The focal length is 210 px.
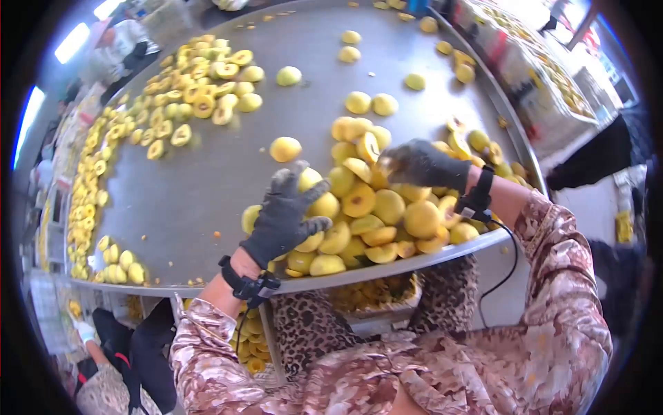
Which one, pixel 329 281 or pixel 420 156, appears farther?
pixel 329 281

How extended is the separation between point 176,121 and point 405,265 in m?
0.737

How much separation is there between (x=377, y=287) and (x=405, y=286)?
9.9 centimetres

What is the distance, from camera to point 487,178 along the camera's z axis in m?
0.261

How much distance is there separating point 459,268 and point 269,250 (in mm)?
431

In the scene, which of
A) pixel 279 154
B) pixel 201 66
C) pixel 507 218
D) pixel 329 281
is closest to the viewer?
pixel 507 218

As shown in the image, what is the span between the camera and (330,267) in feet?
1.171

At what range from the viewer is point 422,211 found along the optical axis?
1.177ft

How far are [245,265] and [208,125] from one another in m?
0.455

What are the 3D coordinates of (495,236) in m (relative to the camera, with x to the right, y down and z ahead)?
(0.357, 0.060, 0.381)

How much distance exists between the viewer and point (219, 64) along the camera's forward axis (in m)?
0.506

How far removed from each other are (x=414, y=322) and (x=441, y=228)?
259mm

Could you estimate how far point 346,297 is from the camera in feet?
2.109

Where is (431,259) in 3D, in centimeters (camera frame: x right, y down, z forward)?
(17.6, 9.2, 36.2)

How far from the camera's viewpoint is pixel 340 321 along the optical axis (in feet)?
1.523

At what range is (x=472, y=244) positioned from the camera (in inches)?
14.59

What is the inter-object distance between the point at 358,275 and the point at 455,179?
0.732 feet

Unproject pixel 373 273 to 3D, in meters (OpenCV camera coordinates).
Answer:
(0.064, 0.112, 0.357)

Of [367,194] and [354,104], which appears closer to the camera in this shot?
[367,194]

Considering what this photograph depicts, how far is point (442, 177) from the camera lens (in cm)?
28.4

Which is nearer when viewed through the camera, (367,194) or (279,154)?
(367,194)

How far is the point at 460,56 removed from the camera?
51.7 cm

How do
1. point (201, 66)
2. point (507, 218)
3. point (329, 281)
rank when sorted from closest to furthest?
point (507, 218), point (329, 281), point (201, 66)
